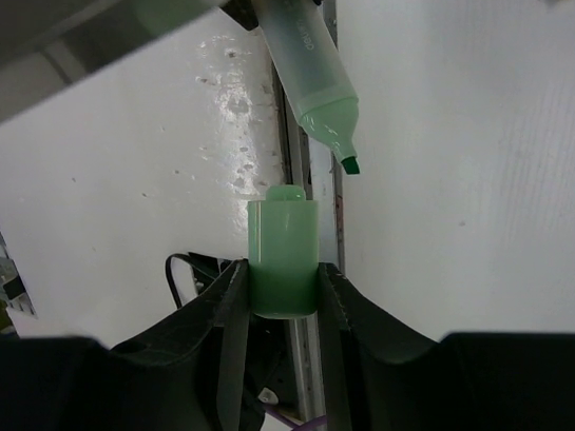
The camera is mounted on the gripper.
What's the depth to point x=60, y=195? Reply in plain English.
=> The photo places point x=60, y=195 at a depth of 522 mm.
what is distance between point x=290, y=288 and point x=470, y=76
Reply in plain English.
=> The real-world distance between point x=290, y=288 and point x=470, y=76 is approximately 207 mm.
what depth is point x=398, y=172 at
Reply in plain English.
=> Point x=398, y=172 appears at a camera distance of 313 mm.
